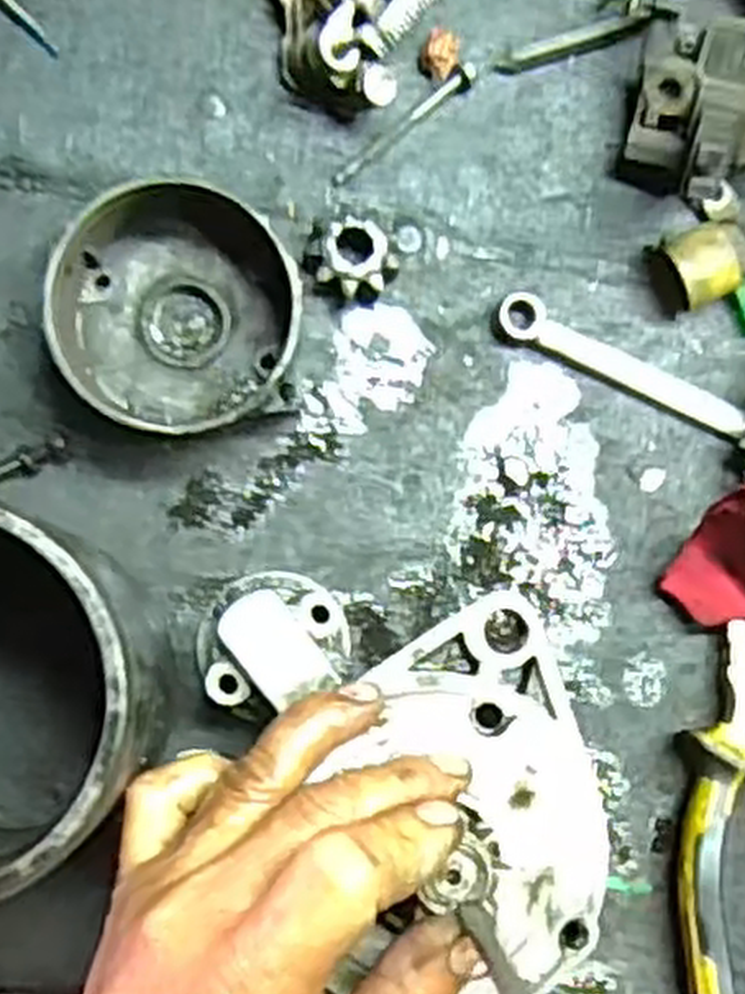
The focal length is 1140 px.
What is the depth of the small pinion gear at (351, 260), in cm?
40.8
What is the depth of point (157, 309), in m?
0.360
